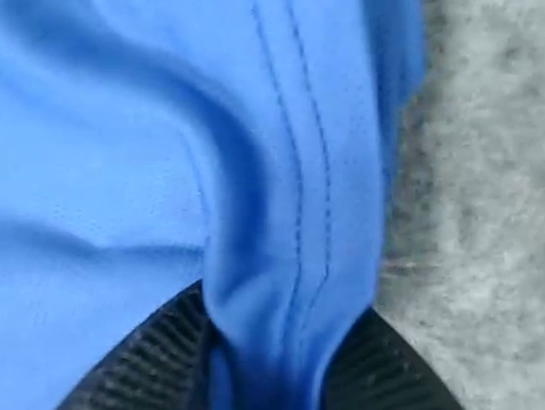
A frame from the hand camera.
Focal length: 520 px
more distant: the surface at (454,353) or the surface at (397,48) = The surface at (454,353)
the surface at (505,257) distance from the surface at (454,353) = 28 mm
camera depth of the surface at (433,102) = 103 mm
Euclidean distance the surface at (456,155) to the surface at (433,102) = 12 mm
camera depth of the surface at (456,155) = 106 mm
